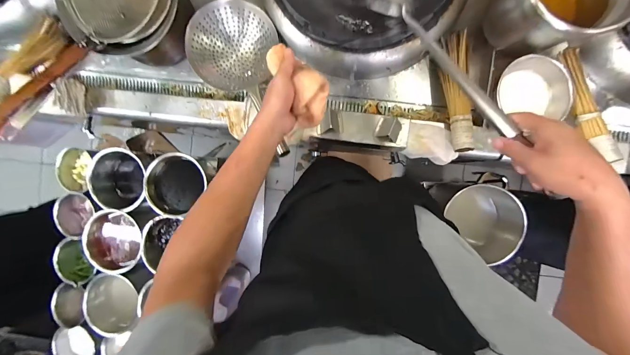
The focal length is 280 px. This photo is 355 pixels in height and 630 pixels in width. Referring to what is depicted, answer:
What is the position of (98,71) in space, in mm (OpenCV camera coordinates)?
(-631, -308, 803)

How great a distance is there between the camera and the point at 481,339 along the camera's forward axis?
181 millimetres

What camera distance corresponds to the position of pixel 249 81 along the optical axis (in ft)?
2.55

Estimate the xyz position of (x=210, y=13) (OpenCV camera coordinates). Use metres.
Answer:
(-0.267, -0.416, 0.702)

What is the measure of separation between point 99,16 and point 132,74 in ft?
0.61

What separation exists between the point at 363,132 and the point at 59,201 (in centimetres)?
82.3

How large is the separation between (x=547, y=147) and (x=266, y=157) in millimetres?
374

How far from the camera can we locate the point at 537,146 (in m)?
0.35

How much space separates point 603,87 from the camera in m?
0.71

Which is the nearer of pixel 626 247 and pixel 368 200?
pixel 626 247

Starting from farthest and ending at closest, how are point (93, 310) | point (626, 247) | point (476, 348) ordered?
point (93, 310), point (626, 247), point (476, 348)

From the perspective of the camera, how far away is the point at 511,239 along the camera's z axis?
0.89 metres

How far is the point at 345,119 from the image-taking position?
725mm

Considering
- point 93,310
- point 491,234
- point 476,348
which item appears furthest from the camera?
point 491,234

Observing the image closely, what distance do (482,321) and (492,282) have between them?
51 mm

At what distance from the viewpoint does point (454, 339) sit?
0.18m

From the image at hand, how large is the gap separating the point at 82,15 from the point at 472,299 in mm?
898

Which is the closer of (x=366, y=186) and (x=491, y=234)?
(x=366, y=186)

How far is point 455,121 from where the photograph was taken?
67.0cm

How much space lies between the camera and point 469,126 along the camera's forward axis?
25.64 inches

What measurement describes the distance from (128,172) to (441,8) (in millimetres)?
924

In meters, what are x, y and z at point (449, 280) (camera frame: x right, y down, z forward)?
(0.117, 0.089, 0.239)

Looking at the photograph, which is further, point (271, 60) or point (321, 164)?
point (321, 164)
